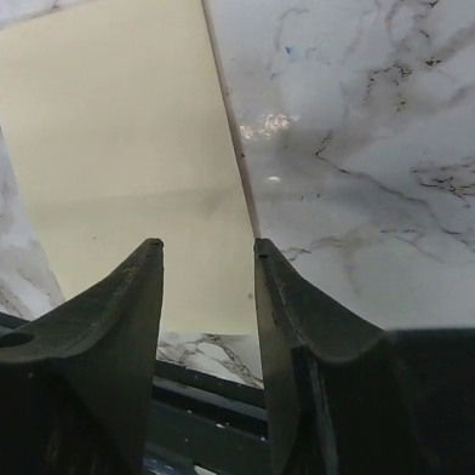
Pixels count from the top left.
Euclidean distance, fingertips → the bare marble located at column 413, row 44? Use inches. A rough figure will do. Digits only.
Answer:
3
